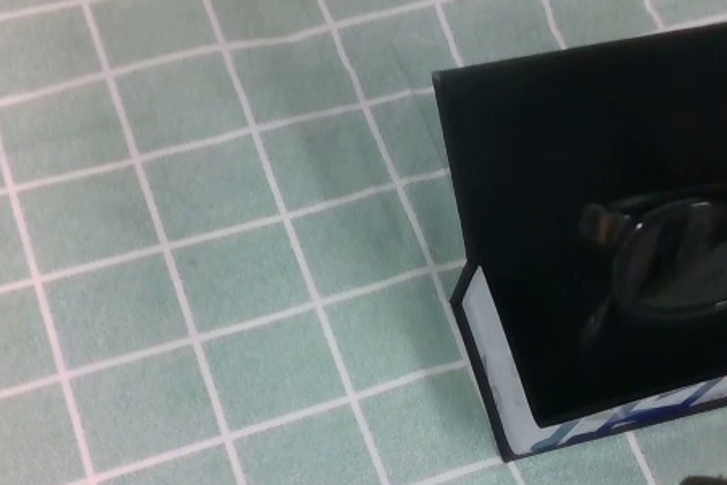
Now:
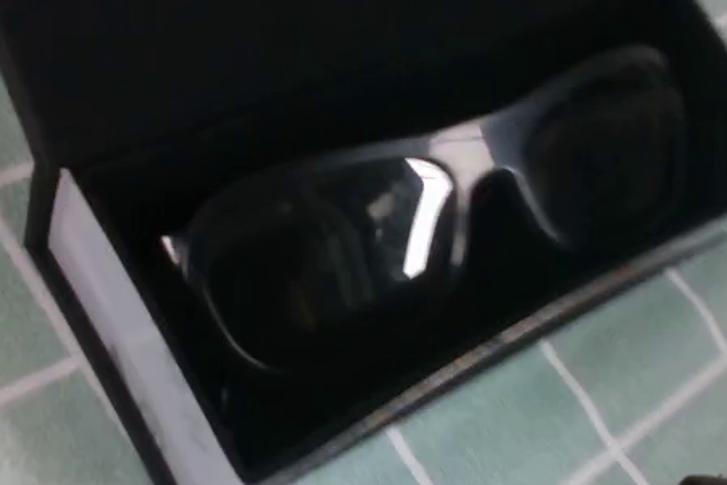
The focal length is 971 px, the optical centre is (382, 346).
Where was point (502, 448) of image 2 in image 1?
[698, 458]
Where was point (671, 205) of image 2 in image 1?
out of view
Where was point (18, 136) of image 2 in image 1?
[457, 247]
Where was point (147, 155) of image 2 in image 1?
[518, 263]
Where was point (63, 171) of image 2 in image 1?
[478, 267]
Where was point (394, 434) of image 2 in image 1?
[630, 435]
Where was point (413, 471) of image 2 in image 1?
[638, 457]
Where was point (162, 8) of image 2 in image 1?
[538, 195]
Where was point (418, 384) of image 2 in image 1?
[638, 396]
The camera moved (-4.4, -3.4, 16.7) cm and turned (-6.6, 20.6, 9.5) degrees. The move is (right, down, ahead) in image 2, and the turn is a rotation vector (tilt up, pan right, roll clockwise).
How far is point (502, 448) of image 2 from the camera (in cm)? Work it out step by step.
In image 1: (698, 458)
Lens distortion: small
With the camera's turn undone = (698, 458) rotated by (6.6, -20.6, -9.5) degrees = (343, 320)
Parallax in x = 343 - 502 = -159 px
Pixels from centre = 343 - 382 = -39 px
Depth = (focal length * move right - pixels from centre * move ahead) / parallax = (971 * (-4.4) - (-39) * 16.7) / (-159) = (-4272.4 - (-651.3)) / (-159) = -3621.1 / (-159) = 22.8 cm
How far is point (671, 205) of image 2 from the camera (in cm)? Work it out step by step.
In image 1: out of view, so can't triangulate
Depth ≈ 21.2 cm
